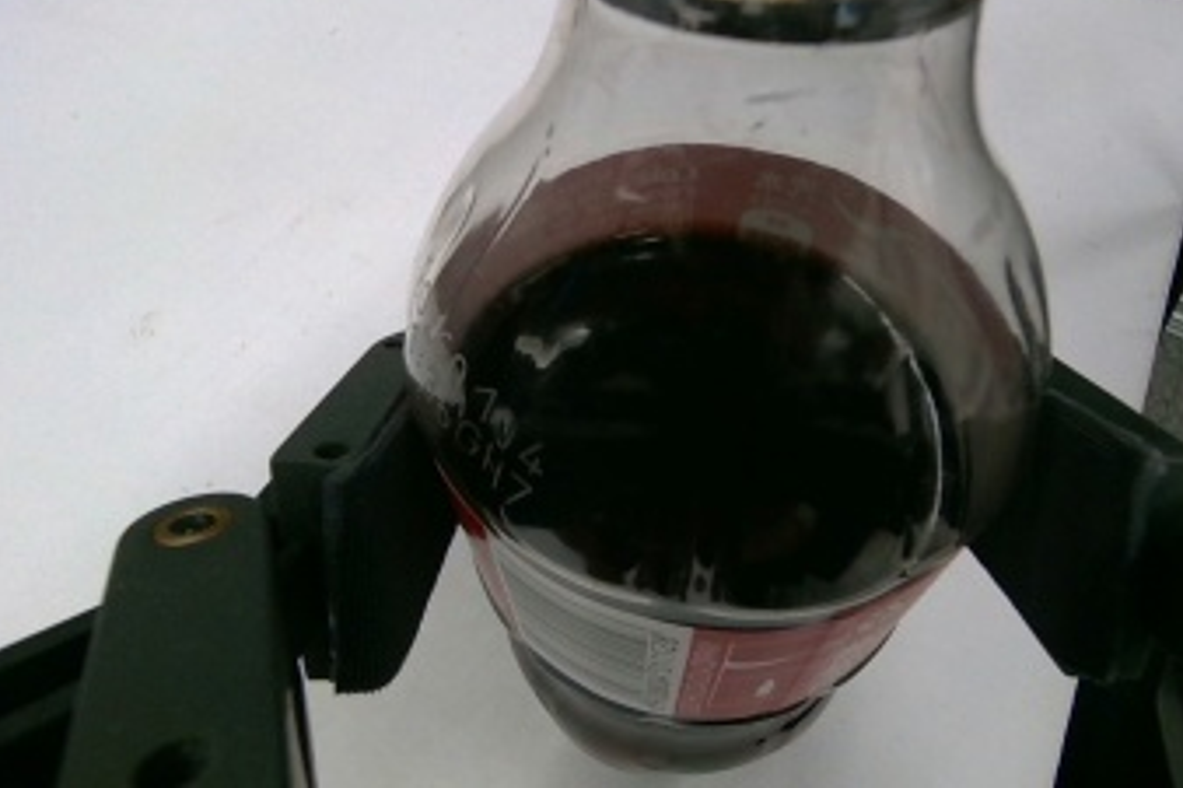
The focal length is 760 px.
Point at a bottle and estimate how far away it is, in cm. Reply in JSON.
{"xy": [729, 358], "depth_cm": 6.8}
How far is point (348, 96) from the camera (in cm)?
30.4
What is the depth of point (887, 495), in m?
0.072
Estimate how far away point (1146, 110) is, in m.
0.307
